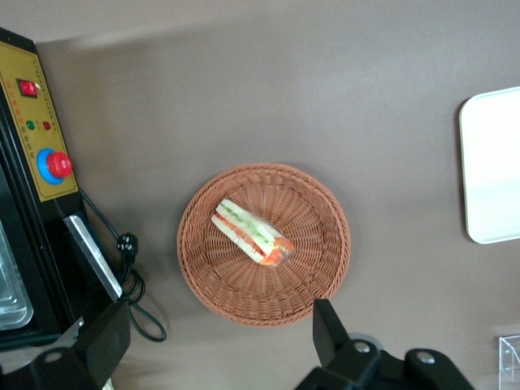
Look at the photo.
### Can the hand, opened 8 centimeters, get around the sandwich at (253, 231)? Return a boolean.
True

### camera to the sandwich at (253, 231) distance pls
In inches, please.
I'd estimate 19.0 inches.

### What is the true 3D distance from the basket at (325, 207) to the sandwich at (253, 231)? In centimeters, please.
Approximately 13.5 centimeters.

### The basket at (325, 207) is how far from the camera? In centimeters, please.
About 53.1 centimeters from the camera.

